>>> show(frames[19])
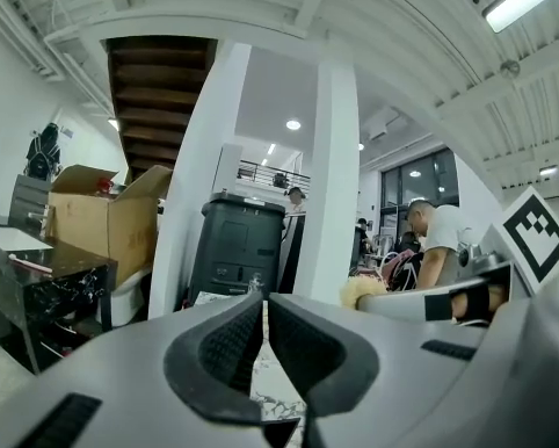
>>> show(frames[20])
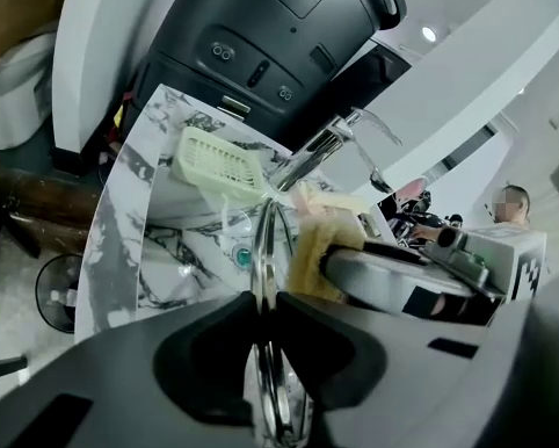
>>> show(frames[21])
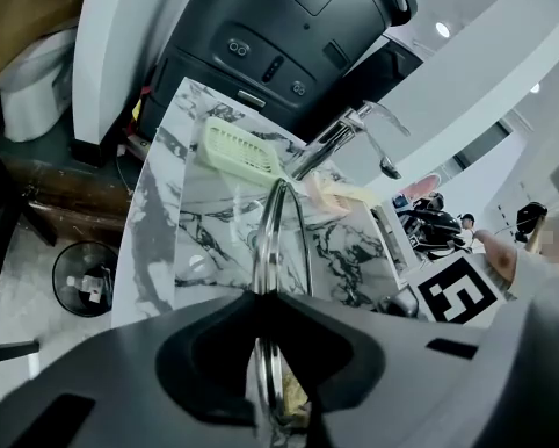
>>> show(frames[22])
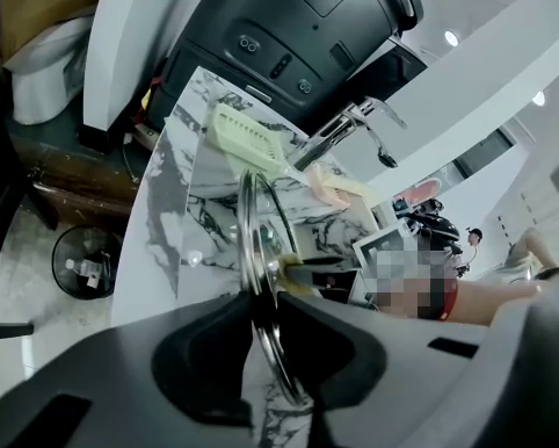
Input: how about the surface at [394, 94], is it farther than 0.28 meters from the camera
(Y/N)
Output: Y.
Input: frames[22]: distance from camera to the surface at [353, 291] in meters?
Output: About 0.212 meters.
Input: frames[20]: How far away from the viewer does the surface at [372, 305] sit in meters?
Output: About 0.100 meters.
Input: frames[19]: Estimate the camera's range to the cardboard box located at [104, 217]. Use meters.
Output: About 0.570 meters.
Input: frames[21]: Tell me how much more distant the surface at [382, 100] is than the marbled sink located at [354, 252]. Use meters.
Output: About 0.078 meters.
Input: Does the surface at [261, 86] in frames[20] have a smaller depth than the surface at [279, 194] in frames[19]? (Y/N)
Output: Y.
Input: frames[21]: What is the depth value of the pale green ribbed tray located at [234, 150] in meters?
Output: About 0.230 meters.
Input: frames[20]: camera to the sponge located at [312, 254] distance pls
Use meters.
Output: About 0.117 meters.
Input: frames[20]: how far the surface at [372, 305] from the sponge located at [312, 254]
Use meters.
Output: About 0.050 meters.
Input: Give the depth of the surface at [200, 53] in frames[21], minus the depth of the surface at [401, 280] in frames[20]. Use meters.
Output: 0.212 meters.
